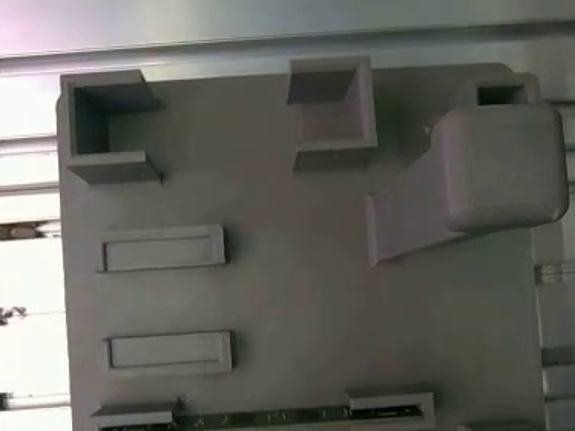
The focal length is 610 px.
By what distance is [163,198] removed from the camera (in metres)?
0.280

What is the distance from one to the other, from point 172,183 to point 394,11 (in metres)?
0.136

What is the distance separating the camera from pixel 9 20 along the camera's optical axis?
11.64 inches

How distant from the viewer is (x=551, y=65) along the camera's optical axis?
0.306 m

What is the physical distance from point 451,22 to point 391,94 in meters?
0.049

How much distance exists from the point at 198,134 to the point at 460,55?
13.3 cm

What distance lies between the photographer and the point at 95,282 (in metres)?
0.273

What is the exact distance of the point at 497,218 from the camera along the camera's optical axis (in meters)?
0.147

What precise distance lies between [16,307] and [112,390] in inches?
2.43

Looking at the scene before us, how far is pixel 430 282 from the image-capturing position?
0.928 feet

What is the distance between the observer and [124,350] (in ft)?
0.857

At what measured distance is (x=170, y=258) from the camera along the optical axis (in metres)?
0.268

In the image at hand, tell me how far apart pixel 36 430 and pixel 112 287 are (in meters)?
0.077

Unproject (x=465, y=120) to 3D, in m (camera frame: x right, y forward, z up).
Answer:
(0.042, 0.149, 0.022)

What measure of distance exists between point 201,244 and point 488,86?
0.138 m

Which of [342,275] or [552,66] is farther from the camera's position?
[552,66]

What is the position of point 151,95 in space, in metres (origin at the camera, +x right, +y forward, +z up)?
(-0.060, 0.268, 0.052)

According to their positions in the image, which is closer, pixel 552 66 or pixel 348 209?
pixel 348 209

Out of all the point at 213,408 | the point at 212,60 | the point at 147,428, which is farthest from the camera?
the point at 212,60

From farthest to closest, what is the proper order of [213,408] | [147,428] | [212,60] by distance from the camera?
[212,60], [213,408], [147,428]

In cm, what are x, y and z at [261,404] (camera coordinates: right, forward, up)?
(-1.2, 27.1, -8.6)

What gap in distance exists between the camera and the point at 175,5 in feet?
0.986

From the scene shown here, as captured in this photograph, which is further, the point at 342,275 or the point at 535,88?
the point at 342,275
